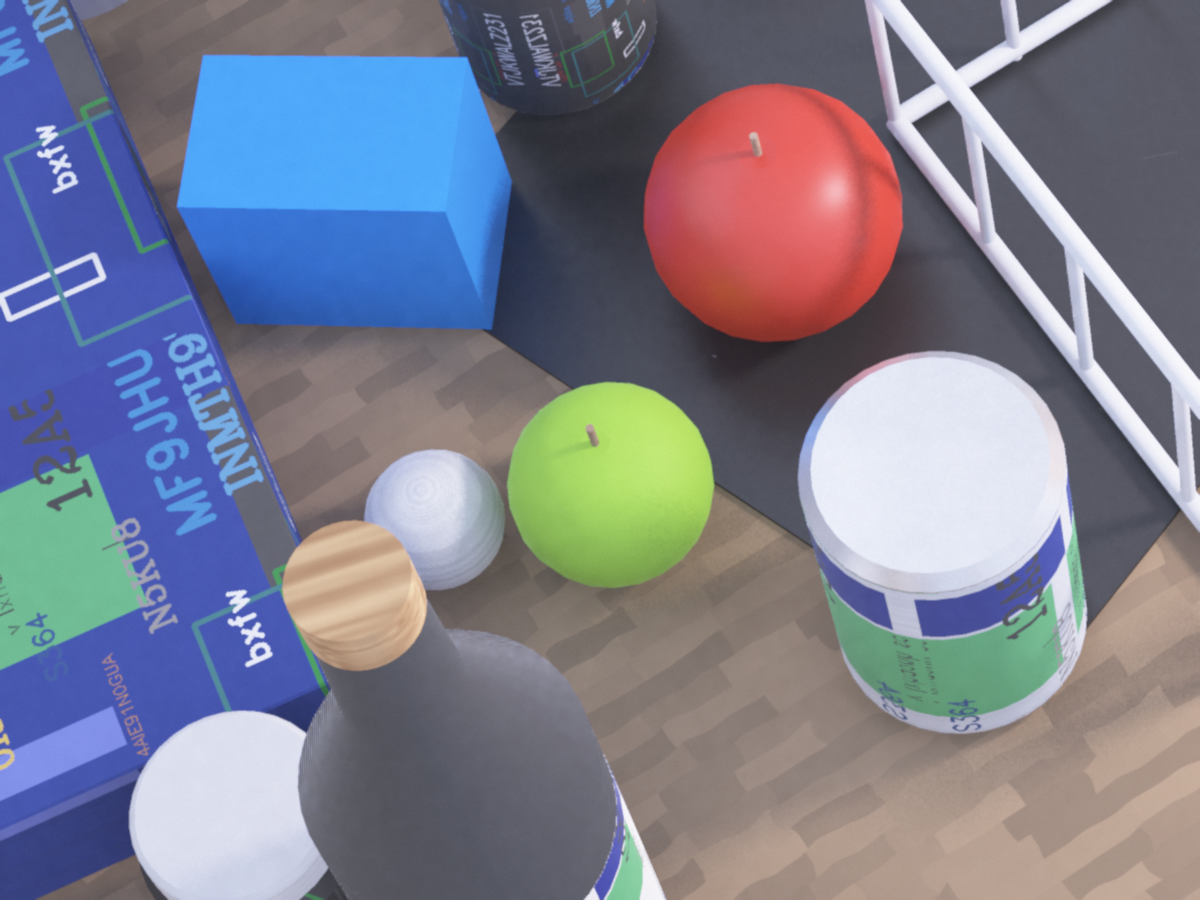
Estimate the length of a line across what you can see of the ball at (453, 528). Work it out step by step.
Real span ≈ 4.2 cm
Edges: (395, 462), (486, 565)
Span in pixels = √((486 − 395)² + (565 − 462)²) = 137 px
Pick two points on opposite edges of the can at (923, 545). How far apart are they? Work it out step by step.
Real span ≈ 7.3 cm
Edges: (817, 561), (1074, 524)
Span in pixels = √((1074 − 817)² + (561 − 524)²) = 260 px
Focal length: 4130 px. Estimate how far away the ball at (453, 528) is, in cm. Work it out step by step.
Distance from the camera = focal length × real span ÷ span in pixels = 4130 × 4.2 ÷ 137 = 126.6 cm
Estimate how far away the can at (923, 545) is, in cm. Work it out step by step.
Distance from the camera = focal length × real span ÷ span in pixels = 4130 × 7.3 ÷ 260 = 116.0 cm
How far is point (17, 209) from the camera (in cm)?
129.1
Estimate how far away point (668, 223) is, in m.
1.243
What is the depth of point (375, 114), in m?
1.257
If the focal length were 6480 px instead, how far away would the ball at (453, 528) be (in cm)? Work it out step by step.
Distance from the camera = focal length × real span ÷ span in pixels = 6480 × 4.2 ÷ 137 = 198.7 cm
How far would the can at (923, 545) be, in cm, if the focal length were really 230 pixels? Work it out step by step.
Distance from the camera = focal length × real span ÷ span in pixels = 230 × 7.3 ÷ 260 = 6.5 cm
